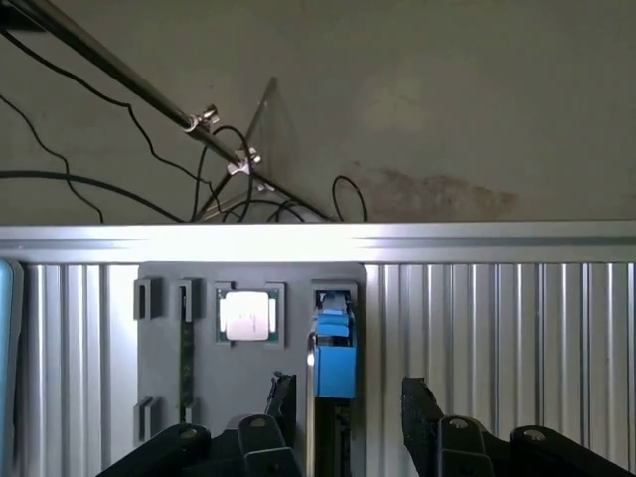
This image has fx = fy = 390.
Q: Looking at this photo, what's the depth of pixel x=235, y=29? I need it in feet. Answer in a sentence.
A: Along the camera's viewing axis, pixel x=235, y=29 is 4.1 ft out.
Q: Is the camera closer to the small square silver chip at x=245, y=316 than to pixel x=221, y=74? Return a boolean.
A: true
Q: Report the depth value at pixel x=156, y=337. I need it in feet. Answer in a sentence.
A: Pixel x=156, y=337 lies at roughly 1.2 ft from the camera.
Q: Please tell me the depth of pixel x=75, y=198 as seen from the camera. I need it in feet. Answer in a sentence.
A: Relative to the camera, pixel x=75, y=198 sits at a depth of 4.1 ft.
